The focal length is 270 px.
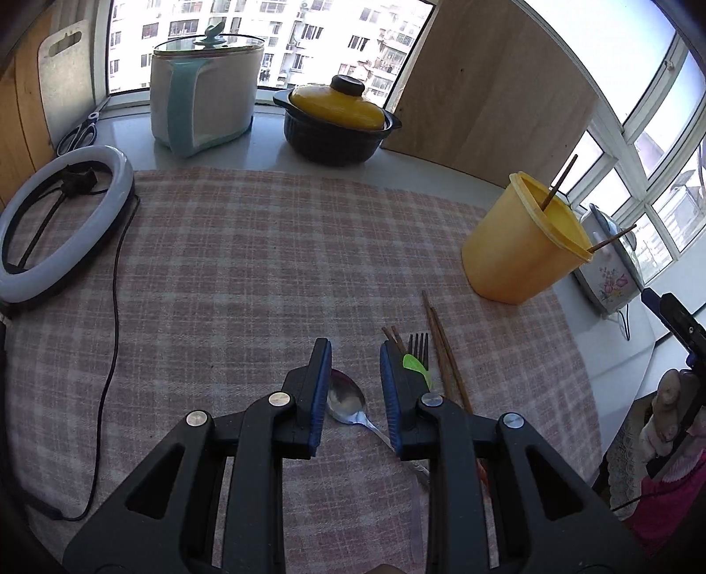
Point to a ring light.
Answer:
(57, 230)

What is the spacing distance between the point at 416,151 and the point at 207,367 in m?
0.50

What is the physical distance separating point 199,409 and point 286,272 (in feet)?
0.48

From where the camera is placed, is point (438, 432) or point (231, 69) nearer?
point (438, 432)

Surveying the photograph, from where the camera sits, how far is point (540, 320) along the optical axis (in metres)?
0.36

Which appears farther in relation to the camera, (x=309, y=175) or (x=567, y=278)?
(x=567, y=278)

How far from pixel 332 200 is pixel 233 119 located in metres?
0.19

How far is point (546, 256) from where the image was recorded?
9.44 inches

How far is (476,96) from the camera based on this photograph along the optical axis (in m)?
0.40

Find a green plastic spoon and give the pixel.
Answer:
[412,364]

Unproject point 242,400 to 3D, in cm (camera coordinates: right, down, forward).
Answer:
(-8.4, 9.2, 17.9)

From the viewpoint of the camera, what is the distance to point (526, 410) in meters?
0.25

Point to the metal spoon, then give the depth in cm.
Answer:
(346,400), 20.6 cm

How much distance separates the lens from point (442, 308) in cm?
29.5

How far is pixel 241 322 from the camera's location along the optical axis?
0.21 meters

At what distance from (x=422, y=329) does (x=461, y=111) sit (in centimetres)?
42.6

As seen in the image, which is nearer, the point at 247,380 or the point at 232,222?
the point at 247,380

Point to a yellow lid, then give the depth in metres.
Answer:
(337,119), 0.309 metres

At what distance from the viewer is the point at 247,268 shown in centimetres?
24.1

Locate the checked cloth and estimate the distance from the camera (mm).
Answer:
[247,265], 242 mm

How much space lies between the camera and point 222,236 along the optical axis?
0.816 feet

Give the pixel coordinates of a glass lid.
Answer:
(238, 43)

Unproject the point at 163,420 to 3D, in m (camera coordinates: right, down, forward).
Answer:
(-0.142, 0.106, 0.146)
